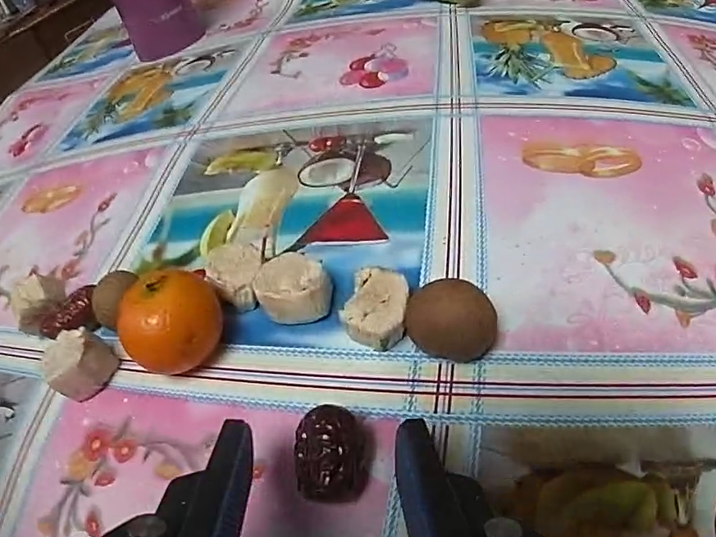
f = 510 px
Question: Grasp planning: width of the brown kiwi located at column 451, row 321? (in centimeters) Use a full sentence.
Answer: Width-wise, the brown kiwi located at column 451, row 321 comes in at 2.7 centimeters.

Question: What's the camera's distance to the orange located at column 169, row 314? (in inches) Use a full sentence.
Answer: From the lens, the orange located at column 169, row 314 is about 5.9 inches away.

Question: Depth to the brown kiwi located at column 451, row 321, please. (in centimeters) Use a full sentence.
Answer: The z-distance from the camera to the brown kiwi located at column 451, row 321 is 13.5 centimeters.

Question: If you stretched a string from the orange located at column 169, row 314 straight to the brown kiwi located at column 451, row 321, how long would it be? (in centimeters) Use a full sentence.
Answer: A string stretched from the orange located at column 169, row 314 to the brown kiwi located at column 451, row 321 would measure 8.3 centimeters.

